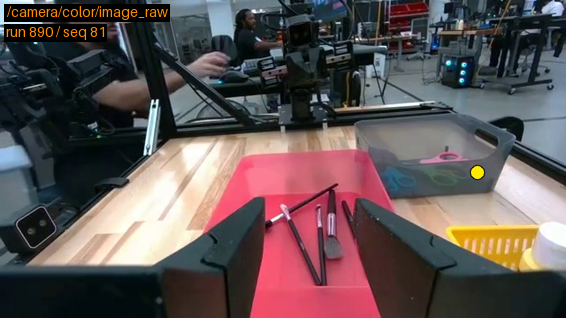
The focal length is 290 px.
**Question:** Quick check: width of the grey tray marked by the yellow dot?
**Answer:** ~7.2 inches

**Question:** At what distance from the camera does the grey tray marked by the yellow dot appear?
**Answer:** ~15.5 inches

